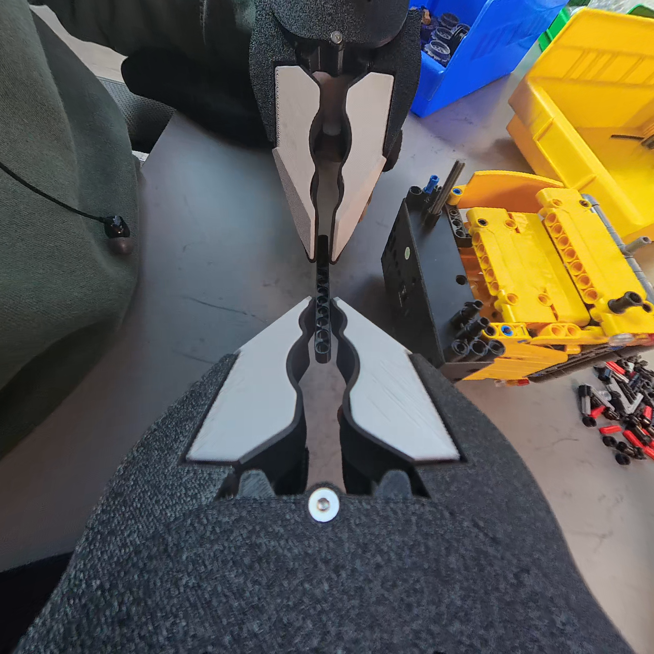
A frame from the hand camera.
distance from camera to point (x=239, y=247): 20 centimetres
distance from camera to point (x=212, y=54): 24 centimetres
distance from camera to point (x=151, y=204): 20 centimetres
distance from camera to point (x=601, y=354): 14 centimetres
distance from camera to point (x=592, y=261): 13 centimetres
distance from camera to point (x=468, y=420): 7 centimetres
